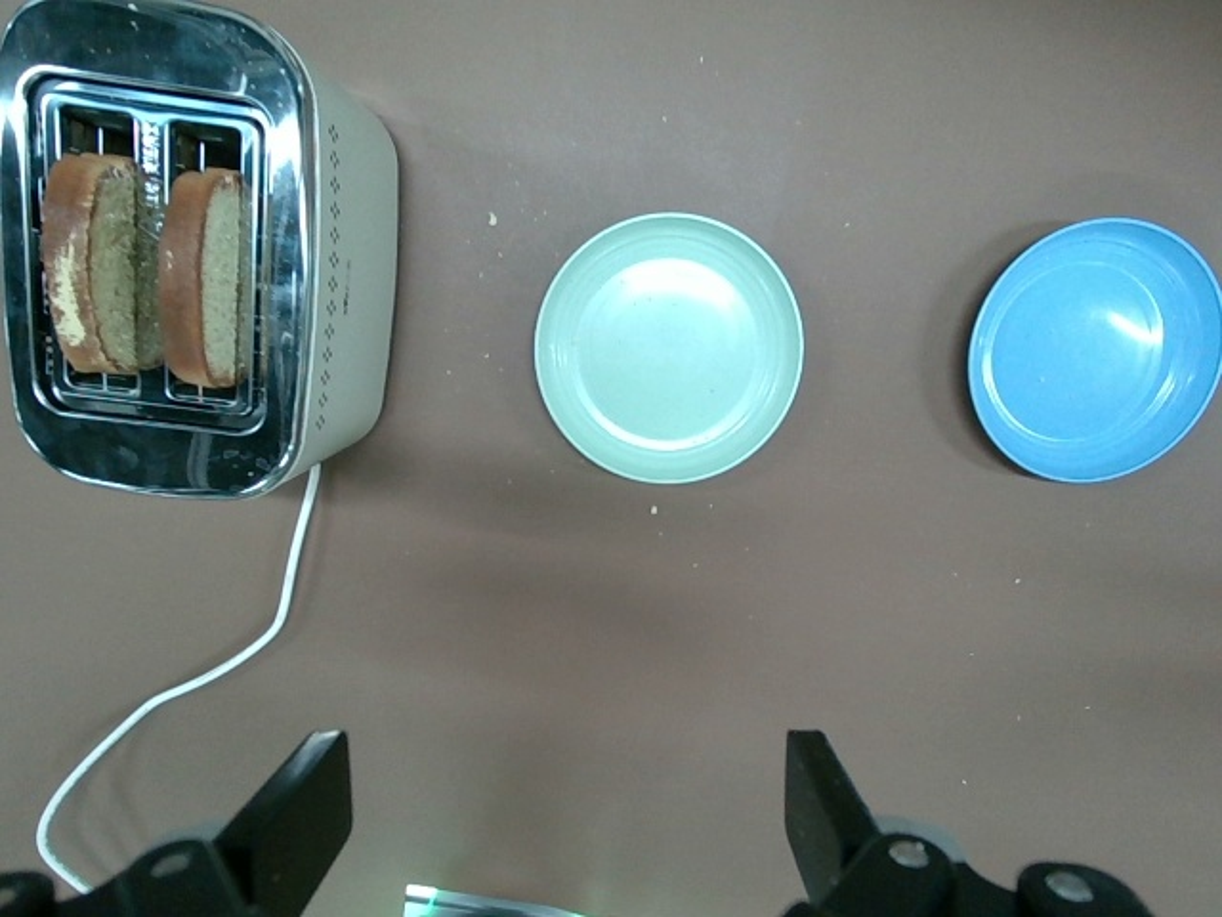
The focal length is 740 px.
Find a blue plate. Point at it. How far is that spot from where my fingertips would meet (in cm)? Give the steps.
Where the fingertips would meet: pixel (571, 746), depth ≈ 16.4 cm
Blue plate: pixel (1095, 350), depth ≈ 56.9 cm
Forward = object depth - fingertip depth = 56.9 - 16.4 = 40.5 cm
Right of the fingertips ≈ 38.1 cm
Down from the fingertips ≈ -15.2 cm
Total distance = √(forward² + right² + down²) = √(40.5² + 38.1² + (-15.2)²) = 57.6 cm
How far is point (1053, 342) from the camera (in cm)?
56.7
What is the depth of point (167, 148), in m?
0.36
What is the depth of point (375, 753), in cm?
63.7
